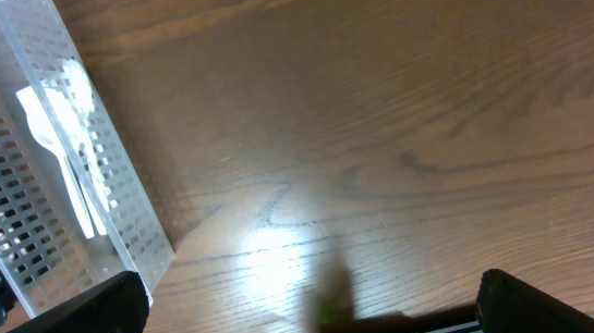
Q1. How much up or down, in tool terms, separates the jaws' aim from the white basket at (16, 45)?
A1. You need 4.5 cm up.

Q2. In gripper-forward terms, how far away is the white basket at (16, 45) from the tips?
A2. 22.5 cm.

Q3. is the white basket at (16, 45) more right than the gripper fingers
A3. no

